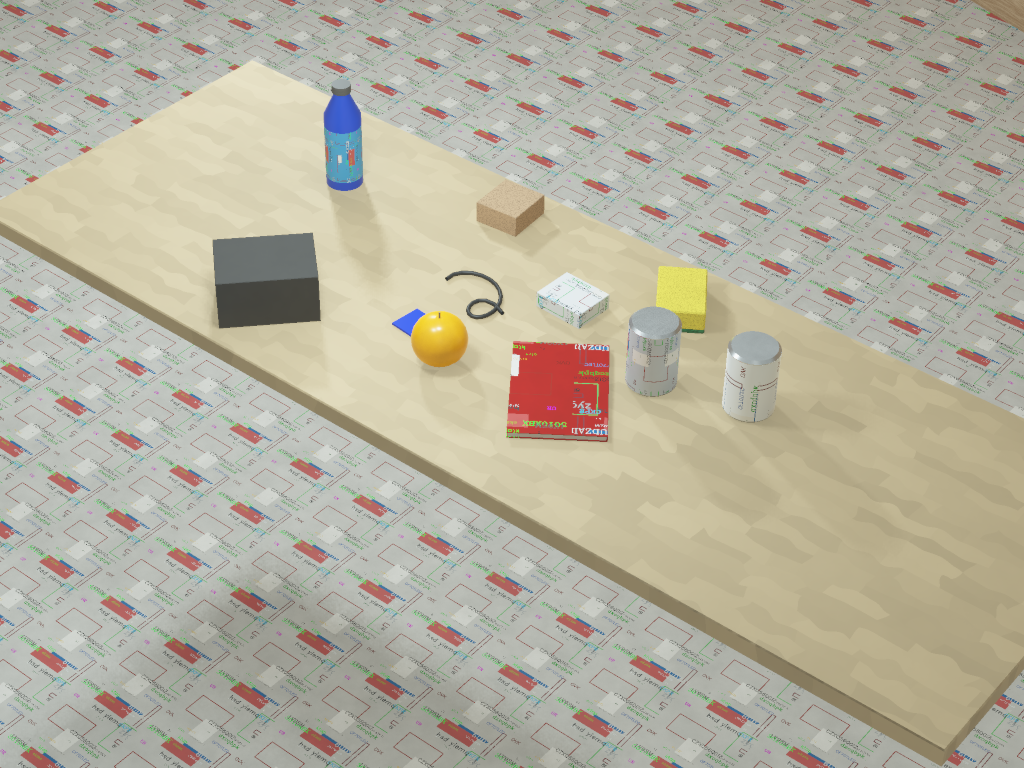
Measured from the camera, the sponge at pixel x=684, y=295 is 10.2 ft away.
Between the box at pixel x=510, y=207 and point x=869, y=614, the object deeper in the scene is the box at pixel x=510, y=207.
Point x=617, y=679 has a depth from the camera of 11.7 ft.
